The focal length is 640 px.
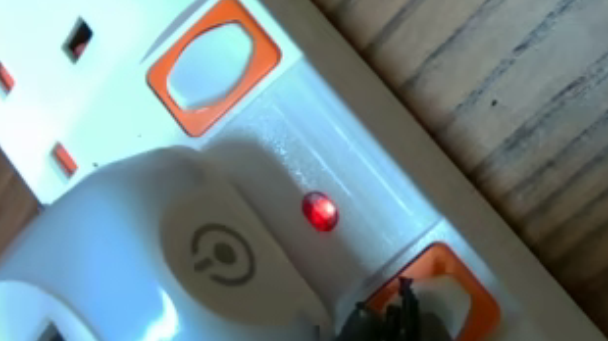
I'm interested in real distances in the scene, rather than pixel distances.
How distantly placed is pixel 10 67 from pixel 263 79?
2.31 inches

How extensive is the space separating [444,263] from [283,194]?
2.8 centimetres

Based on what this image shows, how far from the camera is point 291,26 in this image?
110mm

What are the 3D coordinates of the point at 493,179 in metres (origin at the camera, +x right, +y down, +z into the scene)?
(0.034, 0.002, 0.113)

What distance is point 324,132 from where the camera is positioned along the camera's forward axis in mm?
105

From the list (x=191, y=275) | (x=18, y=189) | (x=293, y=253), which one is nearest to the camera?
(x=191, y=275)

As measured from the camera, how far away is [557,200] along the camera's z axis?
0.108 metres

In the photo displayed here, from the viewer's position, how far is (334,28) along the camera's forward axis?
12.0cm

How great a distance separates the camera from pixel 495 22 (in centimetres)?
10.6

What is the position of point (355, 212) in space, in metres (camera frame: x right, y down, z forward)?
(0.009, 0.007, 0.103)

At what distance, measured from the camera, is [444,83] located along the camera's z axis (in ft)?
0.373

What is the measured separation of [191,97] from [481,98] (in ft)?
0.166

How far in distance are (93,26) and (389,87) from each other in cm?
5.5

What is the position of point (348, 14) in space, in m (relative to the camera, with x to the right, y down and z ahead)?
(0.009, -0.030, 0.121)

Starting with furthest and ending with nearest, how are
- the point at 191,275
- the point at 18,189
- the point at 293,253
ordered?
the point at 18,189 → the point at 293,253 → the point at 191,275

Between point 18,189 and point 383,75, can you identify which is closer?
point 383,75

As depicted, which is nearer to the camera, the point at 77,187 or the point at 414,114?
the point at 77,187

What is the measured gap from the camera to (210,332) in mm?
80

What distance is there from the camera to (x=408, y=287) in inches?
3.89

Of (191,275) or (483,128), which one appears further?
(483,128)

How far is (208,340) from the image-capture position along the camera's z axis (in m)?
0.080

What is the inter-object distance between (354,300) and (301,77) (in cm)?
3.7
